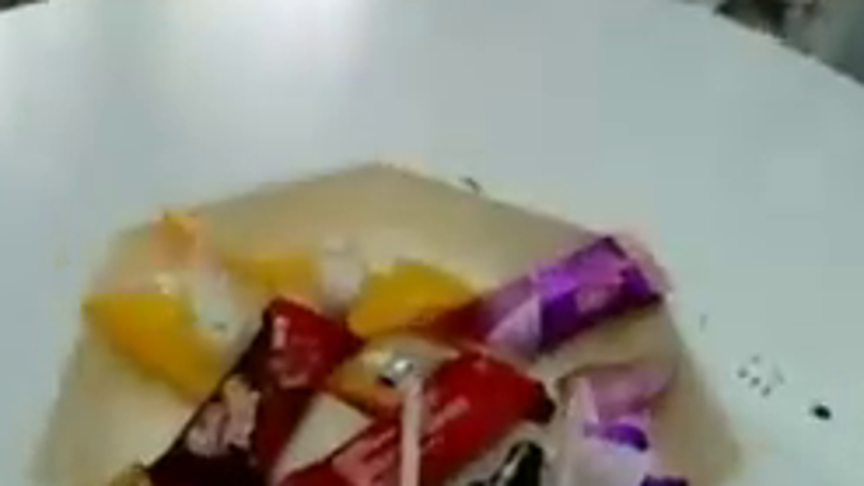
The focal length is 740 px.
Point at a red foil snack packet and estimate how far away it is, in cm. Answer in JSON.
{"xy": [225, 459], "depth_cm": 19.4}
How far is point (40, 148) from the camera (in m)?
0.35
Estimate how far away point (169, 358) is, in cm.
21.9
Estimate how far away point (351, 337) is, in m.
0.24
